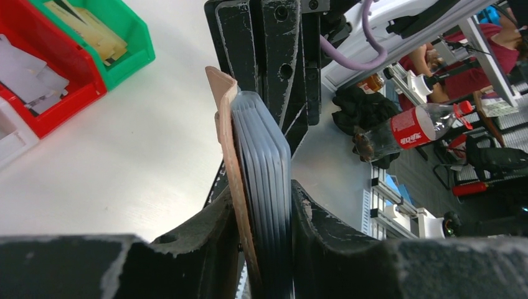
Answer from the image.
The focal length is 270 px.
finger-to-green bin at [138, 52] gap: 443 mm.
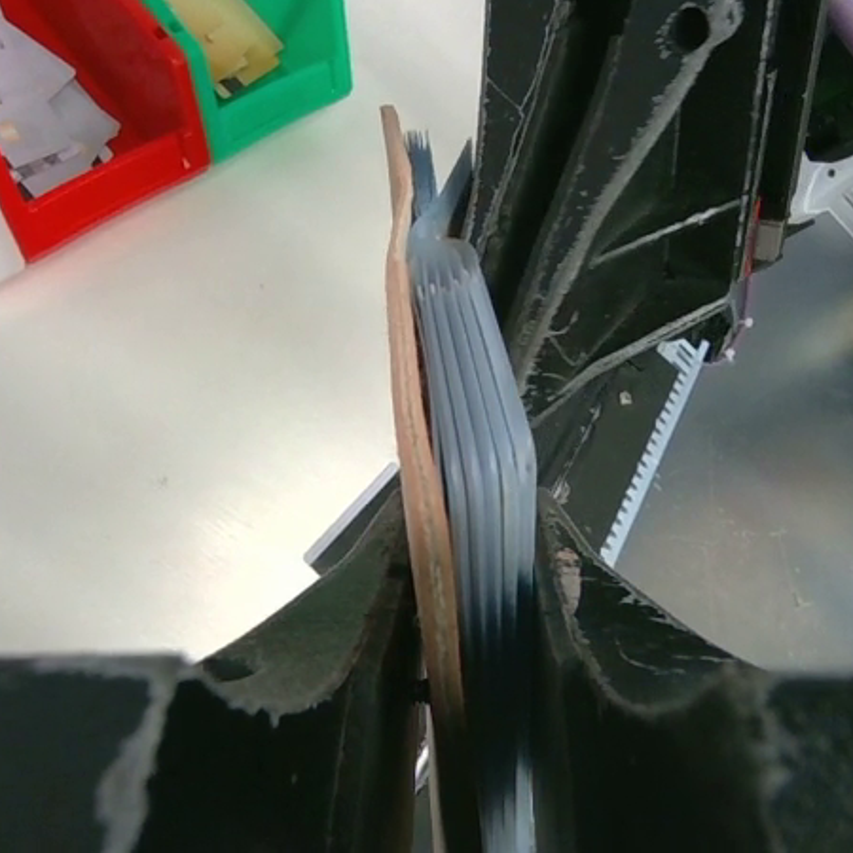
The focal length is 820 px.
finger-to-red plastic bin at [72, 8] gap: 440 mm.
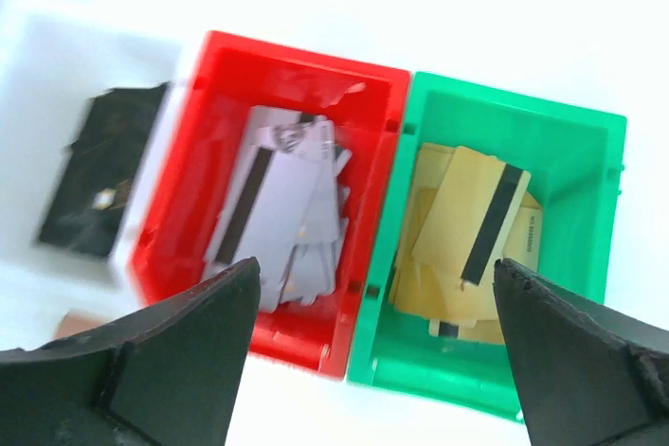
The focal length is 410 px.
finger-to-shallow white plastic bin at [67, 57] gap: 263 mm.
